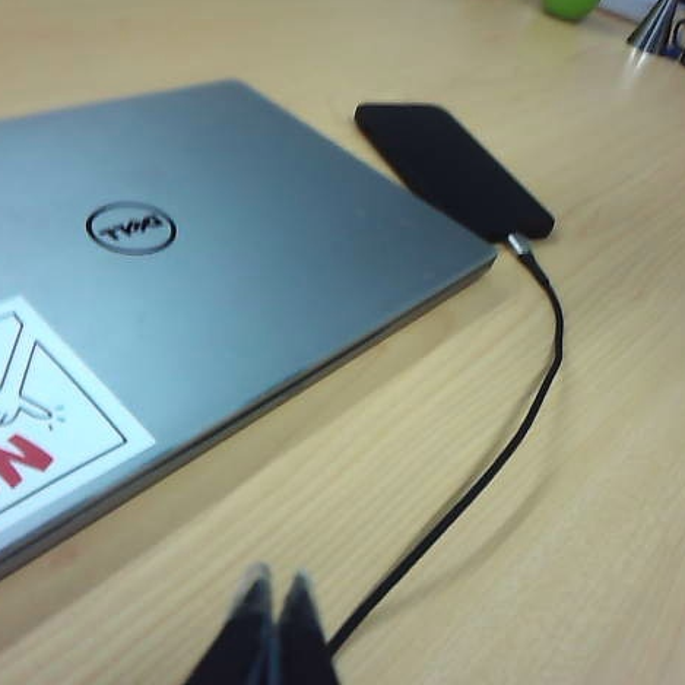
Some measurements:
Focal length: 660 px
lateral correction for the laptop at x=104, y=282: Left.
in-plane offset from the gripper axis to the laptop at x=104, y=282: 9.4 cm left; 3.8 cm down.
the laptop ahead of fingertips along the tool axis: 19.3 cm.
